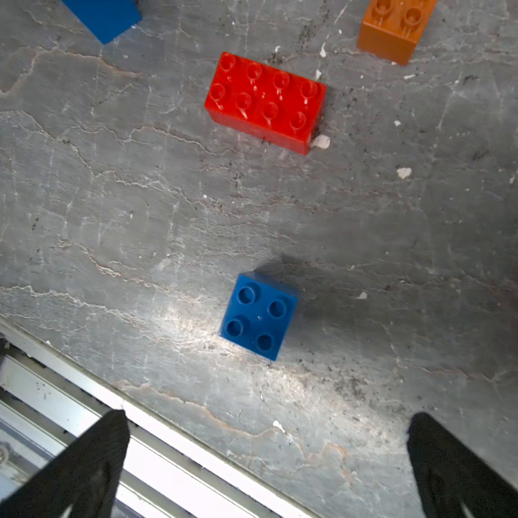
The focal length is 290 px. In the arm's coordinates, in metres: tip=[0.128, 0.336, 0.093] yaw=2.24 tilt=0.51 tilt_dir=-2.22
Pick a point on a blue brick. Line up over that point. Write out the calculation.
Blue brick: at (262, 303)
Where the gripper would land: (293, 352)
Offset right in the picture ~ -0.012 m
Offset up in the picture ~ 0.032 m
Picture right, in the arm's axes = (cos(yaw), sin(yaw)) = (cos(2.24), sin(2.24)) = (-0.620, 0.784)
Picture up, in the arm's axes = (-sin(yaw), cos(yaw)) = (-0.784, -0.620)
Move = offset right * picture right + offset up * picture up = -0.012 * (-0.620, 0.784) + 0.032 * (-0.784, -0.620) = (-0.018, -0.029) m
Target = tip + move = (0.128, 0.336) + (-0.018, -0.029) = (0.110, 0.307) m
Distance to move = sqrt((-0.018)**2 + (-0.029)**2) = 0.034 m
Lined up before the move (within 0.02 m)? 0.034 >= 0.02, so no
